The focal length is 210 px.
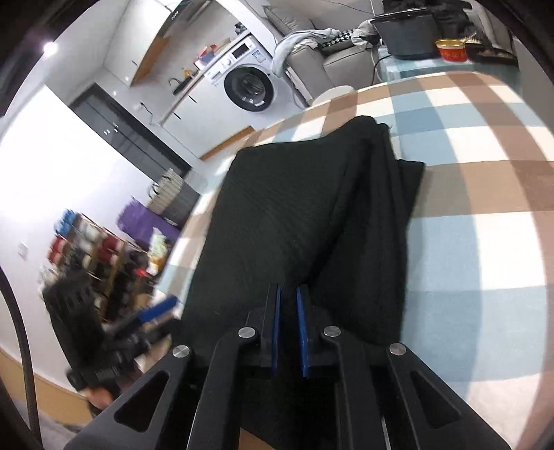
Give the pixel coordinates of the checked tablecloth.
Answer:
[485,208]

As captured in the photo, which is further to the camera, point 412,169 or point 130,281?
point 130,281

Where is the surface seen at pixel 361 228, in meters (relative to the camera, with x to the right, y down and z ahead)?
(0.069, -0.008, 0.181)

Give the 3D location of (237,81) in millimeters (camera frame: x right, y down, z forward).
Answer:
(-468, -1535, 1627)

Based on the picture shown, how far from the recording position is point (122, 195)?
1573 millimetres

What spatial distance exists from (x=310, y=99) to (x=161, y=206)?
5.437 feet

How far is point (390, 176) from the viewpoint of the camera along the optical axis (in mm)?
191

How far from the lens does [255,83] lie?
1637 mm

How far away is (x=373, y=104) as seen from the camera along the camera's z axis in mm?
308

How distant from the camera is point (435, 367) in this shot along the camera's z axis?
103mm

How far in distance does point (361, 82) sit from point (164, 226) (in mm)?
1909

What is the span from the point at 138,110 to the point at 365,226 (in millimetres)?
3649

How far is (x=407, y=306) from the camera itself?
0.14 metres

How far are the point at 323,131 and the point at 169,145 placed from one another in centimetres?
330.2

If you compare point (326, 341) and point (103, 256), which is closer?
point (326, 341)

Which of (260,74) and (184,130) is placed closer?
(260,74)

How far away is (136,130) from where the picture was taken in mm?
2297

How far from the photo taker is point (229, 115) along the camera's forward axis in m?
2.16
